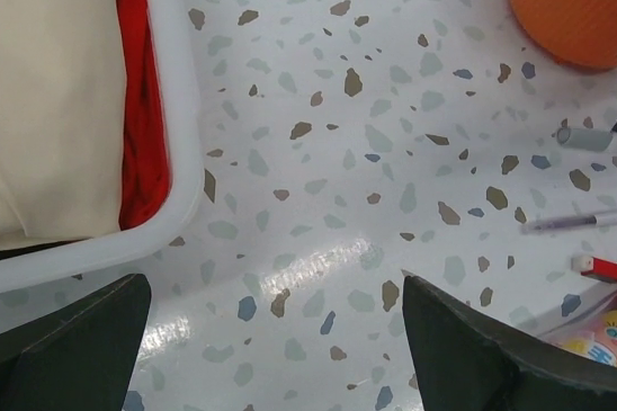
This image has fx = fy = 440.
How far is the beige cloth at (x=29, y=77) from the end effector fingertips? Give it in inches.
Answer:
5.3 in.
Please report the left/right offset of the white bin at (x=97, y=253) from the gripper. Give it in inches.
Answer:
3.1 in left.
How far away does the orange tub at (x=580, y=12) sit from the point where this was shot? Give it in inches.
Answer:
12.0 in.
Whether the orange tub is to the gripper's right. Return a boolean.
Answer:
True
